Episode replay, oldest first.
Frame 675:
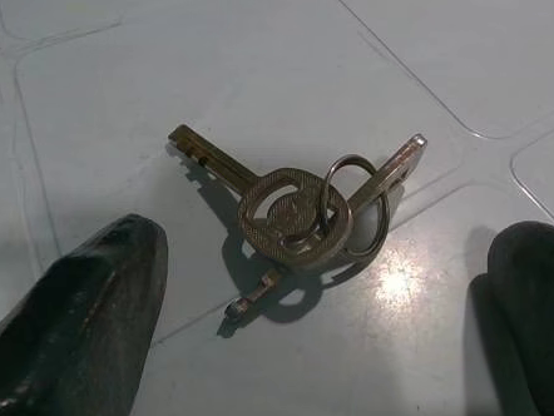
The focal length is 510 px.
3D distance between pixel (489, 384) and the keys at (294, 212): 5.1 cm
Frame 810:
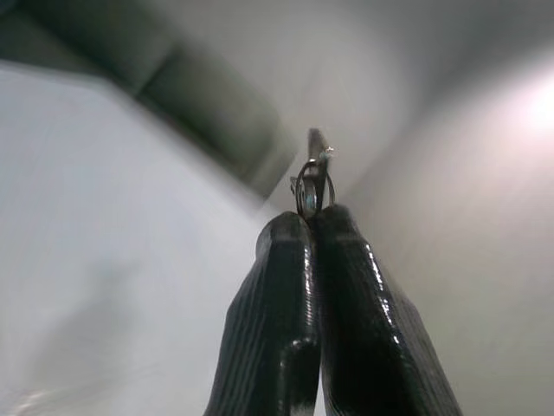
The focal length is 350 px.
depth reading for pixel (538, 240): 84.6 cm
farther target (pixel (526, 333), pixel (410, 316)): pixel (526, 333)
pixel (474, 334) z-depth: 80.9 cm
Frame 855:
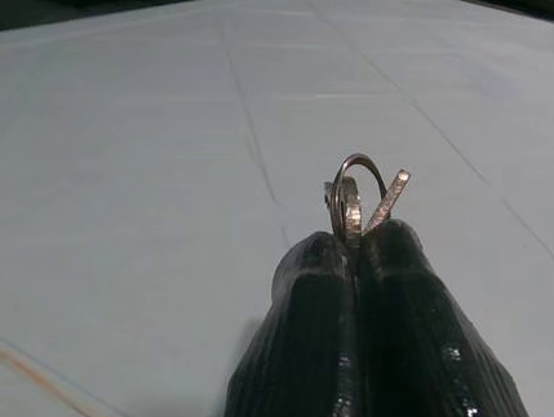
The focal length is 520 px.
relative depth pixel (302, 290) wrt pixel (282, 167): -17.2 cm
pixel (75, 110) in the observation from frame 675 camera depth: 14.1 cm
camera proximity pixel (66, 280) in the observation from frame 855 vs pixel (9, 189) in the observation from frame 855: pixel (66, 280) in the observation from frame 855
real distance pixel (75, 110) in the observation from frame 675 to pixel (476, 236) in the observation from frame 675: 11.1 cm
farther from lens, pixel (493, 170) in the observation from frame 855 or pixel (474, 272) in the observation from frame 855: pixel (493, 170) in the observation from frame 855
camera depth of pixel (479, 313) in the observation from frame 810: 83.2 cm
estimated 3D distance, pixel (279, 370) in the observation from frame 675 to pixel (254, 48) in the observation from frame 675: 10.4 cm
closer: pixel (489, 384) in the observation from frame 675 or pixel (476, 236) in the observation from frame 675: pixel (489, 384) in the observation from frame 675
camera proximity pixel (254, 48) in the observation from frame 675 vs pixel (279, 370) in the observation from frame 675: pixel (279, 370) in the observation from frame 675
